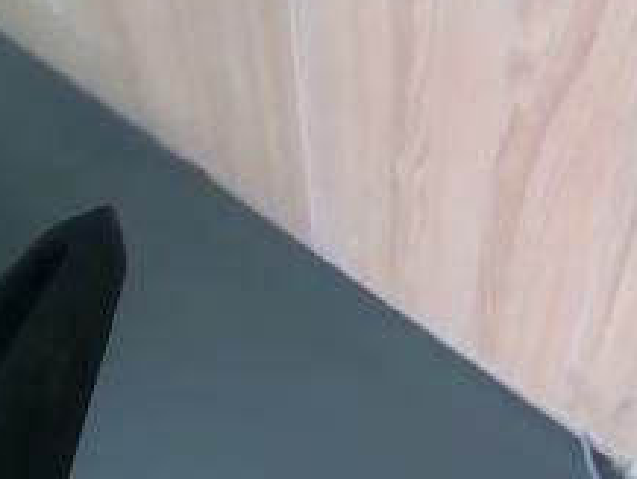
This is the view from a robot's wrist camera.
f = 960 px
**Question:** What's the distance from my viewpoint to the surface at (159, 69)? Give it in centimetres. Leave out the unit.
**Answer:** 109.4

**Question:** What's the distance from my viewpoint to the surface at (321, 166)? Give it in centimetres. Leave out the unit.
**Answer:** 99.7

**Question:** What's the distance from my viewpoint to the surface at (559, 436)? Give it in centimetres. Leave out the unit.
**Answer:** 106.4

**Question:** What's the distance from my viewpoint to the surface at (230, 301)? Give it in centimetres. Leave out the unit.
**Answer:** 116.9

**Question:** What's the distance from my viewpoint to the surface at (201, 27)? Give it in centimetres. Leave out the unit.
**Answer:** 97.9

